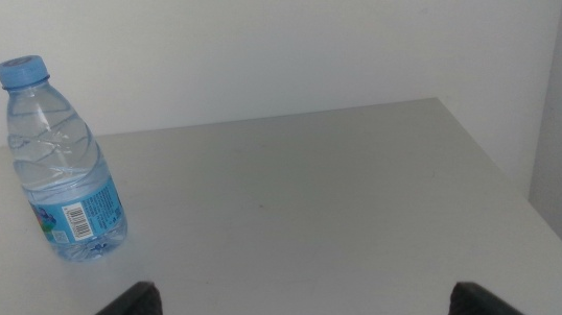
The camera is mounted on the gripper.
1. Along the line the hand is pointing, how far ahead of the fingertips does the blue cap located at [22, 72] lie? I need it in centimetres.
23.6 cm forward.
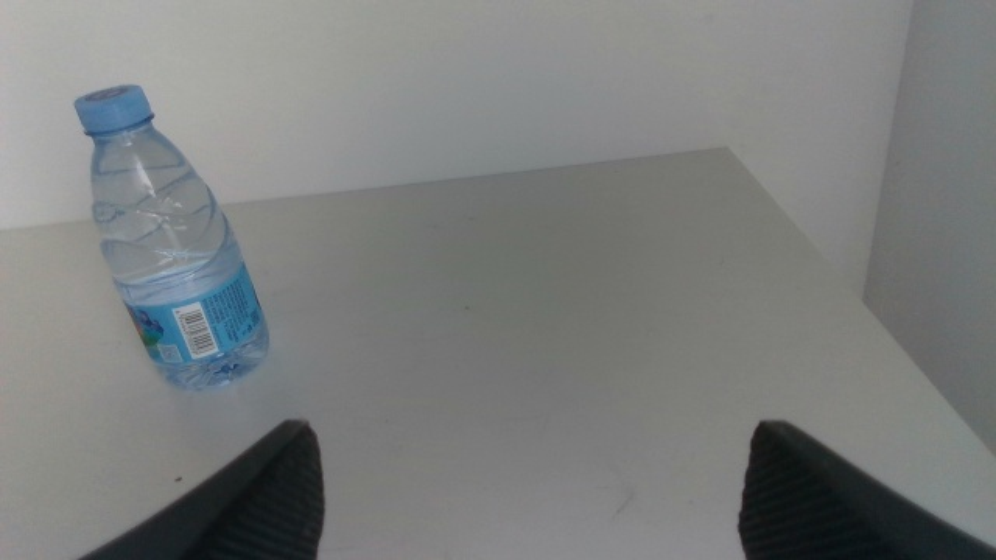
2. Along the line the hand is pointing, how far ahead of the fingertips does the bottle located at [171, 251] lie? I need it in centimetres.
24.0 cm forward.
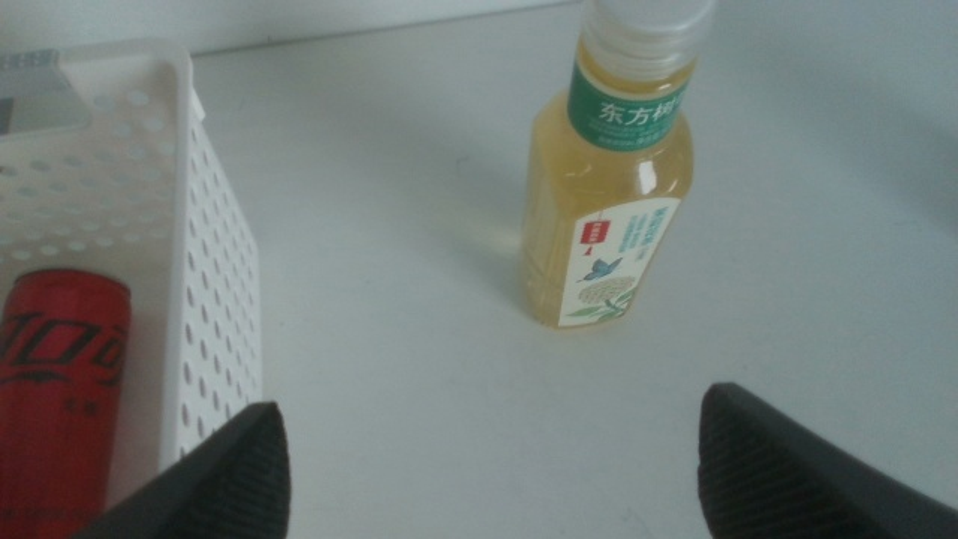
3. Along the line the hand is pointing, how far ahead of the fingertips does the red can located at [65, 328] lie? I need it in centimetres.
16.7 cm forward.
